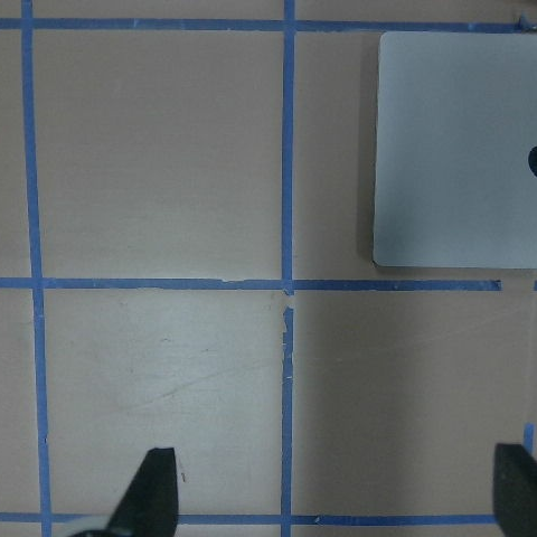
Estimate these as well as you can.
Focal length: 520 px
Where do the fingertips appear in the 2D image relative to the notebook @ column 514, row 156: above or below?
Below
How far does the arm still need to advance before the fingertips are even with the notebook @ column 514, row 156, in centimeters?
33.0cm
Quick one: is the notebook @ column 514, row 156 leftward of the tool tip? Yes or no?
No
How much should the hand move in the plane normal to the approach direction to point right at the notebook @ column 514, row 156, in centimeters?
Right: 19.2cm, up: 12.9cm
